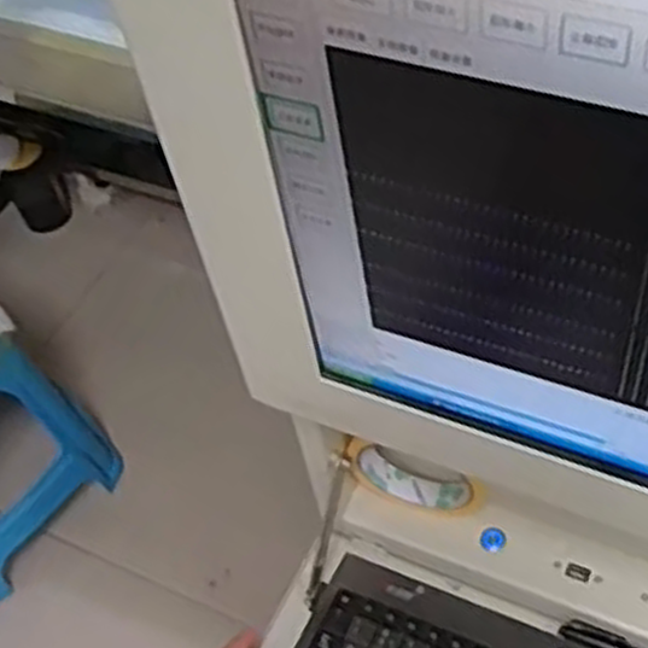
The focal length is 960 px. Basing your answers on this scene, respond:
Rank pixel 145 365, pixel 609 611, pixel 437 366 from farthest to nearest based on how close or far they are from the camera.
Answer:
pixel 145 365, pixel 609 611, pixel 437 366

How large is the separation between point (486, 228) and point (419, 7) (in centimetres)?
9.7

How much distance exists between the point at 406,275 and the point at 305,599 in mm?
336

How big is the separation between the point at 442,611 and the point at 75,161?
5.870 ft

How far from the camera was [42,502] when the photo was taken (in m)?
1.61

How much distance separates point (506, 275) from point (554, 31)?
0.382 ft

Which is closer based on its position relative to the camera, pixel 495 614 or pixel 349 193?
pixel 349 193

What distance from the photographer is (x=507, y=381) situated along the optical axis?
417 mm

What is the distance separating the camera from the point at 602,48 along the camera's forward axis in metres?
0.26

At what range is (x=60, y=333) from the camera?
203.8 centimetres

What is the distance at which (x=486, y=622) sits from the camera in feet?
2.08

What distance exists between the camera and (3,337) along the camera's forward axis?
1.46 m

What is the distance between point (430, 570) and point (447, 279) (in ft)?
1.10

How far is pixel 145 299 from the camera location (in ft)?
6.71

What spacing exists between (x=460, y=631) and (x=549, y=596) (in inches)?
2.57

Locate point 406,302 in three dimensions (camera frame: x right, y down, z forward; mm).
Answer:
(35, -8, 402)

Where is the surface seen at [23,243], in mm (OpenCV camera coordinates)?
(-664, -172, 2230)

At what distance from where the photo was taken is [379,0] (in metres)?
0.29

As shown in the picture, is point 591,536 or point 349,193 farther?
point 591,536

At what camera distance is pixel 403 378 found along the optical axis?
44.4 centimetres

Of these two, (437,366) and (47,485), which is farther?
(47,485)

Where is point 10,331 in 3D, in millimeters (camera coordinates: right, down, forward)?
(-464, 16, 1477)

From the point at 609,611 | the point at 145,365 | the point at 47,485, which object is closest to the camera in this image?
the point at 609,611
